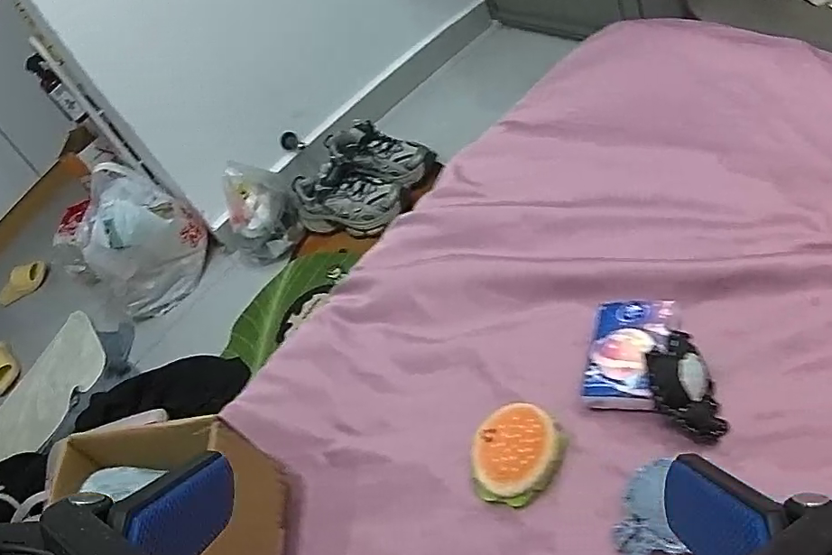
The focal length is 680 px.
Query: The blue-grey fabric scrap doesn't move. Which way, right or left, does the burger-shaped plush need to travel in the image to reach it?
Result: Right
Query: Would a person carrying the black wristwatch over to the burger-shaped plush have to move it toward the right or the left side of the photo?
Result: Left
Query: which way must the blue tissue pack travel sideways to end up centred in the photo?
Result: Left
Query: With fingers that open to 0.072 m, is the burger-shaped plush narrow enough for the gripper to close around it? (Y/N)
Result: Y
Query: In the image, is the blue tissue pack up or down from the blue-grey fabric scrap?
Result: Up
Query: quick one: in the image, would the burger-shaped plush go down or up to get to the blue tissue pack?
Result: Up
